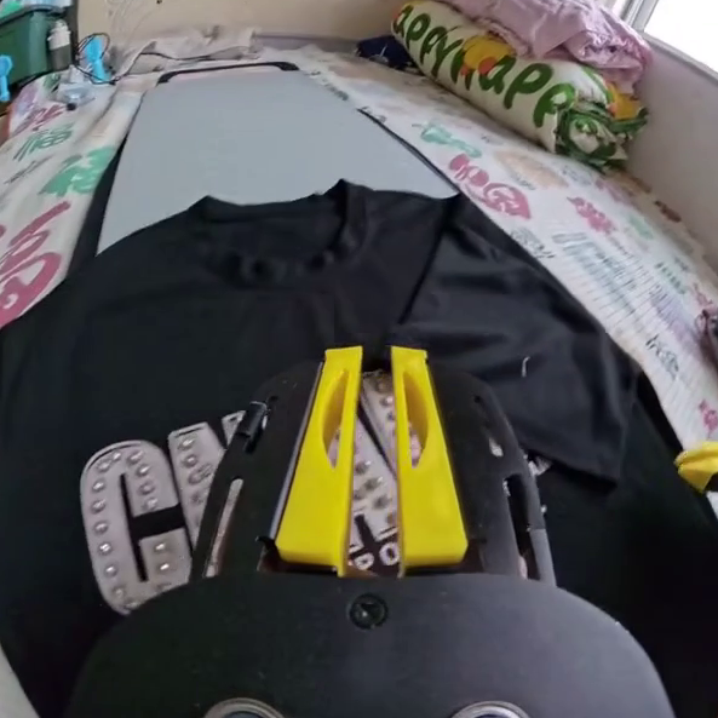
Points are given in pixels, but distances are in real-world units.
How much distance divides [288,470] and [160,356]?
180 mm

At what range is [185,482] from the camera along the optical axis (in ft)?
0.563

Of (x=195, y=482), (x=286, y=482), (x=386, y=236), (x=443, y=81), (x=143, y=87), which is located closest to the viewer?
(x=286, y=482)

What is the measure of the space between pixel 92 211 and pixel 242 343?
0.893 ft

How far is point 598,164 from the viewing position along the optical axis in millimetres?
893

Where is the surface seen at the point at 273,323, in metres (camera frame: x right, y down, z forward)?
(-0.062, -0.025, 0.238)

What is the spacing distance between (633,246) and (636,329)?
344mm

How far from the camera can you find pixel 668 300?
1.448 ft

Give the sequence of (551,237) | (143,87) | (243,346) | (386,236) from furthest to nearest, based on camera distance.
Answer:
(143,87), (551,237), (386,236), (243,346)

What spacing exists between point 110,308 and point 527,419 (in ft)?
1.063

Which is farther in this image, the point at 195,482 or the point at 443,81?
the point at 443,81

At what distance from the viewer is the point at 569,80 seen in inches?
25.26

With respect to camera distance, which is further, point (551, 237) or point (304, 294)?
point (551, 237)

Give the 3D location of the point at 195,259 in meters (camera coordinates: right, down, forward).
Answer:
(-0.138, -0.081, 0.260)

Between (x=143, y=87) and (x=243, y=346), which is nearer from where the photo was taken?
(x=243, y=346)

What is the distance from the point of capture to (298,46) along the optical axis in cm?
114.7

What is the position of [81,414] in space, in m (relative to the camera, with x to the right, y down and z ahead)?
(-0.180, 0.038, 0.178)

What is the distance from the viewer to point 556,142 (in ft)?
2.607

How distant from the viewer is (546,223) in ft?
1.542

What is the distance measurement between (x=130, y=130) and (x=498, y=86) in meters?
1.003

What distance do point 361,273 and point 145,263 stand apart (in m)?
0.185

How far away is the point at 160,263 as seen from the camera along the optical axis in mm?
253

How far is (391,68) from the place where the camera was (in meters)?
1.123
